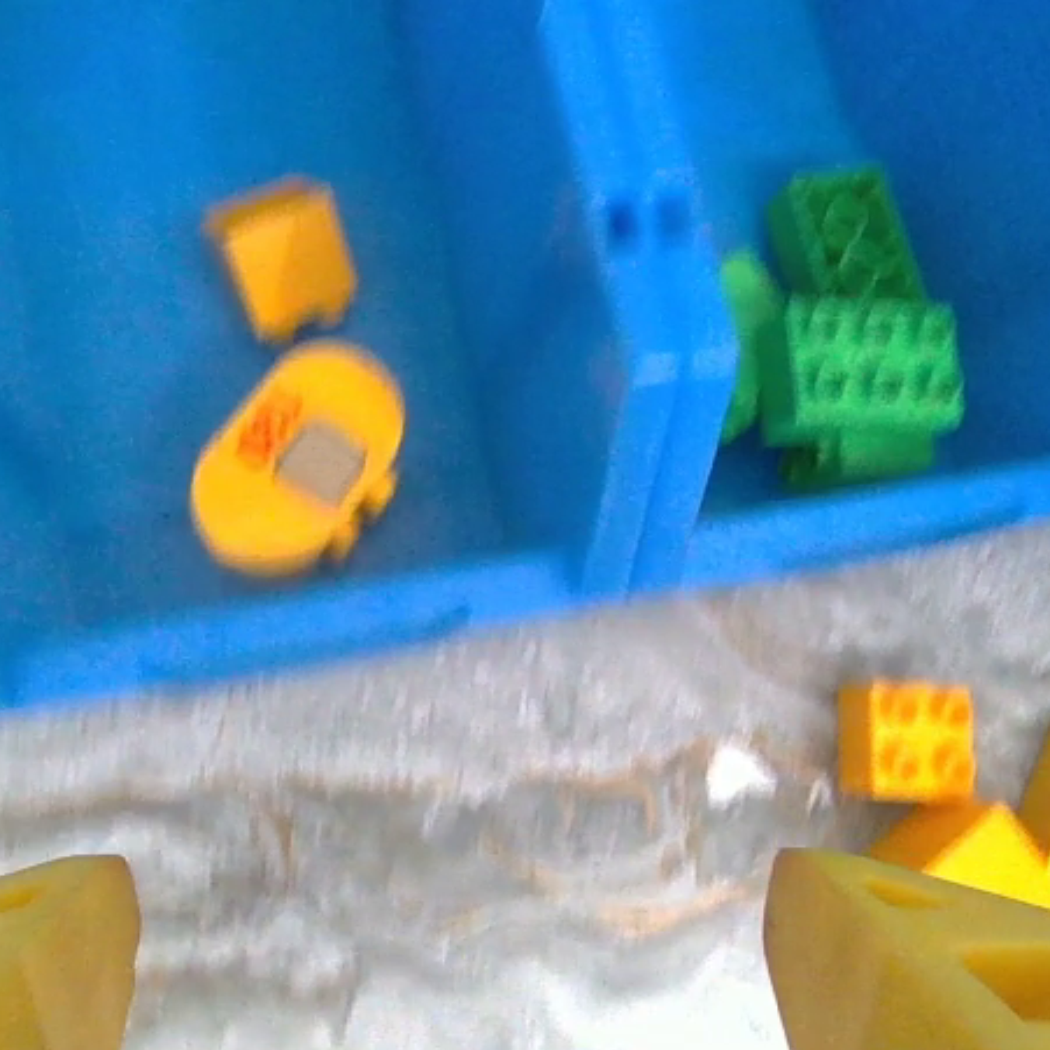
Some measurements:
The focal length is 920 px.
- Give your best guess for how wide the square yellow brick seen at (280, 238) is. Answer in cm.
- 3.3cm
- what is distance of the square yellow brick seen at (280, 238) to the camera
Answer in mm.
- 249mm
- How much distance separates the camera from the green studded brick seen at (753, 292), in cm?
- 26.2cm
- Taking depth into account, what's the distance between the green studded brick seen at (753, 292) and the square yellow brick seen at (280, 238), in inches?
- 5.3in
